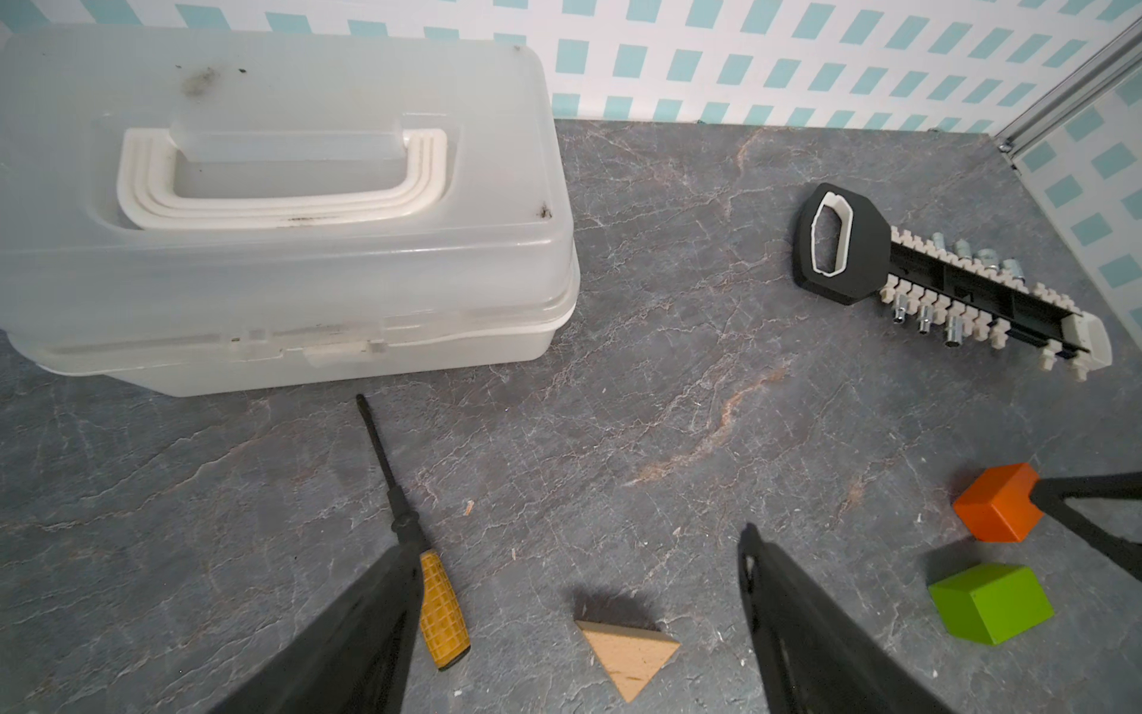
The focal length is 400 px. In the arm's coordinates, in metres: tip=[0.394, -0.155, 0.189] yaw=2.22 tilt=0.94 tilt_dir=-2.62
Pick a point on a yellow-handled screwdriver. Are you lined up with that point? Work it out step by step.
Yellow-handled screwdriver: pixel (442, 608)
Where the gripper would land if lowered straight down: (528, 562)
Error right in the picture: about -0.047 m
Error up in the picture: about -0.021 m
Picture right, in the arm's axes = (cos(yaw), sin(yaw)) = (cos(2.22), sin(2.22)) = (-0.605, 0.797)
Picture up, in the arm's axes = (-sin(yaw), cos(yaw)) = (-0.797, -0.605)
Move = error right * picture right + error up * picture up = -0.047 * (-0.605, 0.797) + (-0.021) * (-0.797, -0.605) = (0.045, -0.025) m
Target = tip + move = (0.394, -0.155) + (0.045, -0.025) = (0.439, -0.180) m
Length of the move = sqrt(0.045^2 + (-0.025)^2) = 0.051 m
Lined up (within 0.02 m)? 0.051 >= 0.02, so no
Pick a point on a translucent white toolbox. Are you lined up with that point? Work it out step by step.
Translucent white toolbox: pixel (278, 248)
Where the gripper would land if lowered straight down: (528, 562)
Error right in the picture: about -0.117 m
Error up in the picture: about 0.110 m
Picture right, in the arm's axes = (cos(yaw), sin(yaw)) = (cos(2.22), sin(2.22)) = (-0.605, 0.797)
Picture up, in the arm's axes = (-sin(yaw), cos(yaw)) = (-0.797, -0.605)
Move = error right * picture right + error up * picture up = -0.117 * (-0.605, 0.797) + 0.110 * (-0.797, -0.605) = (-0.017, -0.160) m
Target = tip + move = (0.394, -0.155) + (-0.017, -0.160) = (0.377, -0.315) m
Length of the move = sqrt((-0.017)^2 + (-0.160)^2) = 0.161 m
Lined up (within 0.02 m)? 0.161 >= 0.02, so no
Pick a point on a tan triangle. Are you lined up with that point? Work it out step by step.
Tan triangle: pixel (627, 656)
Where the gripper would land if lowered straight down: (528, 562)
Error right in the picture: about 0.054 m
Error up in the picture: about -0.043 m
Picture right, in the arm's axes = (cos(yaw), sin(yaw)) = (cos(2.22), sin(2.22)) = (-0.605, 0.797)
Picture up, in the arm's axes = (-sin(yaw), cos(yaw)) = (-0.797, -0.605)
Move = error right * picture right + error up * picture up = 0.054 * (-0.605, 0.797) + (-0.043) * (-0.797, -0.605) = (0.002, 0.069) m
Target = tip + move = (0.394, -0.155) + (0.002, 0.069) = (0.396, -0.086) m
Length of the move = sqrt(0.002^2 + 0.069^2) = 0.069 m
Lined up (within 0.02 m)? 0.069 >= 0.02, so no
